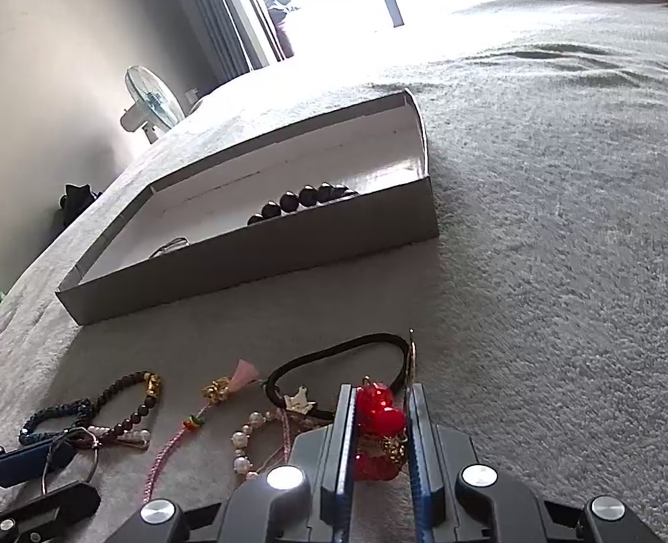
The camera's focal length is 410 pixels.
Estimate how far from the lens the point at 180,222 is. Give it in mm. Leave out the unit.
380
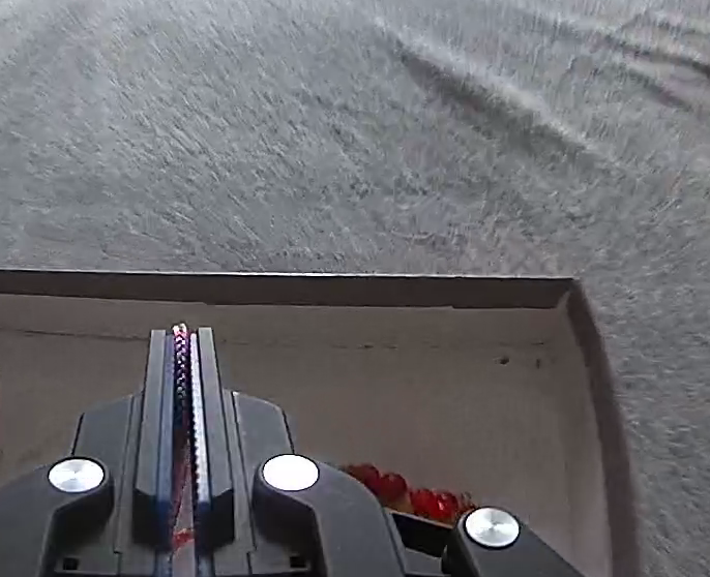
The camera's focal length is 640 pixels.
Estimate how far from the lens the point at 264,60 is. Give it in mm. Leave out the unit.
371
